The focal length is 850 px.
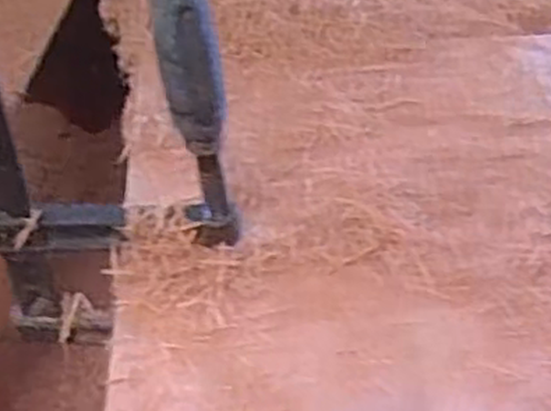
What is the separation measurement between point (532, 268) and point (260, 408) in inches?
8.02

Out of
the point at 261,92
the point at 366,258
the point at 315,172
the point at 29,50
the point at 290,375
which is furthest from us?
the point at 29,50

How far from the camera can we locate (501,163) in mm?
625

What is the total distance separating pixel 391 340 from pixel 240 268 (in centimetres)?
10.6

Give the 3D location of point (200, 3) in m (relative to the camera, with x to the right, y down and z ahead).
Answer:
(-0.037, -0.099, 0.417)

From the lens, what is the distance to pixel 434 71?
0.704 meters

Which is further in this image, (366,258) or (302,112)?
(302,112)

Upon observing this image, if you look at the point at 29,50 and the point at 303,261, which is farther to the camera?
the point at 29,50

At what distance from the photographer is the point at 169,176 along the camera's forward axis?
62.1cm

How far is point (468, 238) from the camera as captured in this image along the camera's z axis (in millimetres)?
572

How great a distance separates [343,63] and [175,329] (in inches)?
11.32

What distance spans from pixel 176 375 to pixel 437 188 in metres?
0.230

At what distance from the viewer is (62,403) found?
1215 millimetres

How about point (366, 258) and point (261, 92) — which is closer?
point (366, 258)

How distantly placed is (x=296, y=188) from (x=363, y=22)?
0.627ft

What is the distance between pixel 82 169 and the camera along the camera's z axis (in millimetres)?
1837

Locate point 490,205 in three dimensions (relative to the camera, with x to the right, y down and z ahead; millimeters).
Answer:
(150, 0, 597)

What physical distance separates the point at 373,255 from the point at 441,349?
3.04 inches

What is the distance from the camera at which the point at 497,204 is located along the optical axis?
1.960 ft

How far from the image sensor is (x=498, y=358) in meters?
0.510

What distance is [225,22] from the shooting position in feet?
2.370

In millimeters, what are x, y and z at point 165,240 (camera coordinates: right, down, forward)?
(-69, 22, 534)

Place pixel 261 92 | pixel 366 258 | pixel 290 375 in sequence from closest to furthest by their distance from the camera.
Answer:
pixel 290 375 → pixel 366 258 → pixel 261 92
